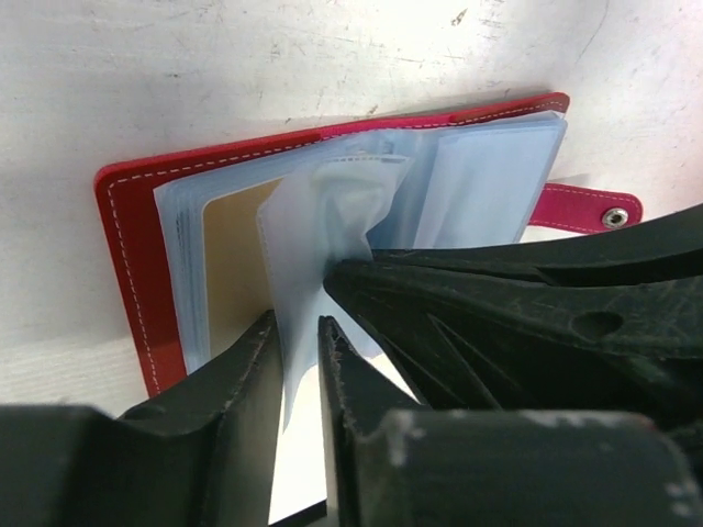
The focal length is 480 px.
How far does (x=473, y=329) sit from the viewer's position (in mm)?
124

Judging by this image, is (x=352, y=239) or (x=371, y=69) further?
(x=352, y=239)

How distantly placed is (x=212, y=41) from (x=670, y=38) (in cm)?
18.7

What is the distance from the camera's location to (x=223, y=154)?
0.116 metres

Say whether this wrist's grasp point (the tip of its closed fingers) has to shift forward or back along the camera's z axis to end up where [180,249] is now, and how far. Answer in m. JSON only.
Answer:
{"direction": "back", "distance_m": 0.025}

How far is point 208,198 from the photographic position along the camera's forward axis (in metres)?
0.117

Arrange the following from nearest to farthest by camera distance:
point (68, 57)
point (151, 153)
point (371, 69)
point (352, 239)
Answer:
point (68, 57) < point (151, 153) < point (371, 69) < point (352, 239)

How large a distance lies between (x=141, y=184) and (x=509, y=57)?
11.7 centimetres

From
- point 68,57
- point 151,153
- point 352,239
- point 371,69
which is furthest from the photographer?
point 352,239

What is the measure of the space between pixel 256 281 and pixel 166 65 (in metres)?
0.068

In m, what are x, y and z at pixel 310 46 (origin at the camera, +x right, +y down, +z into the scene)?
(-0.010, -0.052, 0.113)

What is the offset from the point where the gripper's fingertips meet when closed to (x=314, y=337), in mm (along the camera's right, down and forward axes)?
(2, 9, 28)

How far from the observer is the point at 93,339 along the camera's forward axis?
13.0 centimetres

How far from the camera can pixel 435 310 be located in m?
0.131

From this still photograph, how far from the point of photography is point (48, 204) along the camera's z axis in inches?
3.95

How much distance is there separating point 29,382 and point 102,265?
0.044 metres

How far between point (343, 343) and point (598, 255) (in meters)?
0.066

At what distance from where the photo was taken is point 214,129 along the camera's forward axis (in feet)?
0.368

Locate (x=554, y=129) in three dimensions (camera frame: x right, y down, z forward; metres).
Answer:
(0.068, -0.046, 0.166)

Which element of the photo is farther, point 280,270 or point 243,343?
point 280,270

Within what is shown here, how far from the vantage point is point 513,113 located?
0.165m

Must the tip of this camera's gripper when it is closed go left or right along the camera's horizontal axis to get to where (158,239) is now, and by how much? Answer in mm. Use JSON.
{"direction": "left", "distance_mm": 33}

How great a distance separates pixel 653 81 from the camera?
0.685ft

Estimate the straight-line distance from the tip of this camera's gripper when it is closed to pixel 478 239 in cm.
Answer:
7.7

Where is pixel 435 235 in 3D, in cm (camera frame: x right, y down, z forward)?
(2.9, -1.0, 16.8)

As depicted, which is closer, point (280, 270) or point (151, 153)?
point (151, 153)

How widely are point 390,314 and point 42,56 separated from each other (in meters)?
0.105
